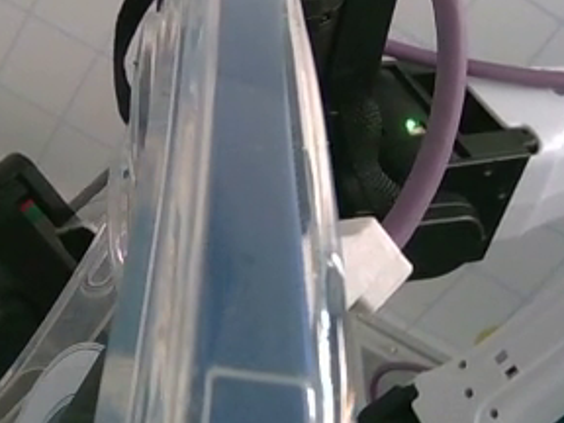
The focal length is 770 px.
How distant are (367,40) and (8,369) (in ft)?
0.472

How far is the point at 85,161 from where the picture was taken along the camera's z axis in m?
0.794

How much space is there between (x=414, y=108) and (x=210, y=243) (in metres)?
0.244

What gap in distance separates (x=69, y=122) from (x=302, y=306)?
0.750 metres

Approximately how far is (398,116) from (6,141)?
59.7 centimetres

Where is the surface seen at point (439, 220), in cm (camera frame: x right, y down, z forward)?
(5.4, 0.2, 27.9)

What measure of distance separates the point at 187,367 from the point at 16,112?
2.517 ft

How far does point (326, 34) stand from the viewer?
0.232m

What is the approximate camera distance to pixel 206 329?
5.7cm

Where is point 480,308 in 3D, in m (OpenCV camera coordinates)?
(0.207, 0.100, 0.865)

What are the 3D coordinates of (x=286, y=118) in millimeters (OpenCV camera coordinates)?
(0, -9, 71)

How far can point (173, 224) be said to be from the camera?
62 mm

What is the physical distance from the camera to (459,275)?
84.3 cm

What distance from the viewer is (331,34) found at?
0.774 ft

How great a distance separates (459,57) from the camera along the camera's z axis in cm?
20.8

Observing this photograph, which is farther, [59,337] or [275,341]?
[59,337]

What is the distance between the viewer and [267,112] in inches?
2.77

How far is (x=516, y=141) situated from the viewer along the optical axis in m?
0.300

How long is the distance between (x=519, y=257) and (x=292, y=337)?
811mm

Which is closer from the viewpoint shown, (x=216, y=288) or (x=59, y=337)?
(x=216, y=288)
